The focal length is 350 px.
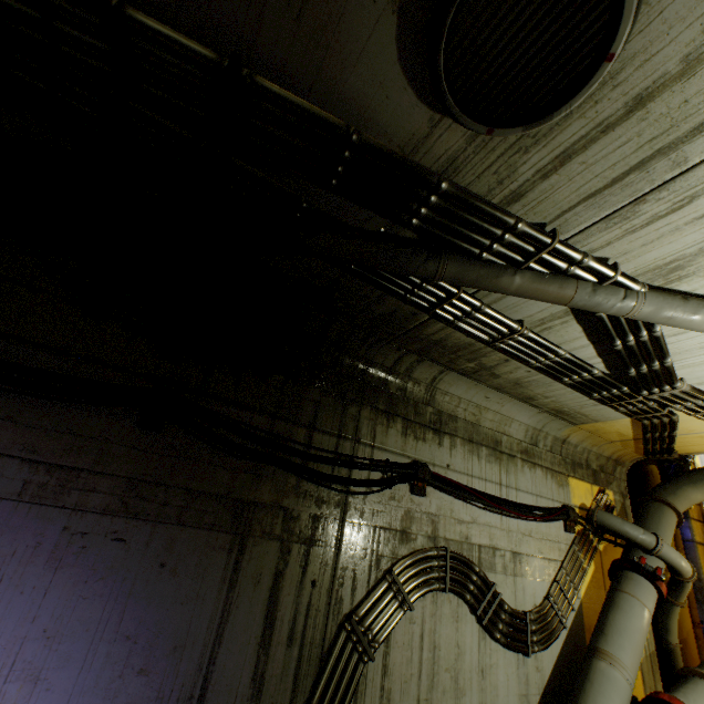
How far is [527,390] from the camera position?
4.84m

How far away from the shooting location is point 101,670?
8.19 ft

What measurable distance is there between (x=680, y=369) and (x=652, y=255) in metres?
2.04

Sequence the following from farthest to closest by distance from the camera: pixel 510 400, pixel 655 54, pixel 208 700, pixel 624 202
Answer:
pixel 510 400, pixel 208 700, pixel 624 202, pixel 655 54

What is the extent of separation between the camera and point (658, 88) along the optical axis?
1.67m

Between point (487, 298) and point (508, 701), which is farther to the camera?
point (508, 701)

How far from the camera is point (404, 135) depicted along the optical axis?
205cm

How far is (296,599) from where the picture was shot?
3.26 metres

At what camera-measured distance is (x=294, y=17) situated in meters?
1.65

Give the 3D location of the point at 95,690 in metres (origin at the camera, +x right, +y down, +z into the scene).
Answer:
(-1.77, 2.34, 2.45)

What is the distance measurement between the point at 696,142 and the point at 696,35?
21.5 inches

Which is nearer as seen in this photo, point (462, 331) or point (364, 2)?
point (364, 2)

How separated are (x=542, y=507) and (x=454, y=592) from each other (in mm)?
2070

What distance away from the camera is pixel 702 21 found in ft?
4.75

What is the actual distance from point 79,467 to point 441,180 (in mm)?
3365

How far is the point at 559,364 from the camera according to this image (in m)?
3.86

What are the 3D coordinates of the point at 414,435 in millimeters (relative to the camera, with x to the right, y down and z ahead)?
(809, 1073, 4550)

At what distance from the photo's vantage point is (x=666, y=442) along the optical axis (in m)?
5.75

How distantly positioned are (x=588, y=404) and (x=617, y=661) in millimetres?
3016

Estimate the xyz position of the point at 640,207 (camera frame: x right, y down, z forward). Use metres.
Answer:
(1.81, -0.90, 2.21)

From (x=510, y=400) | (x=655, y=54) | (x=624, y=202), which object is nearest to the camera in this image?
(x=655, y=54)

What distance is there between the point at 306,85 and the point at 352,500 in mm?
3620
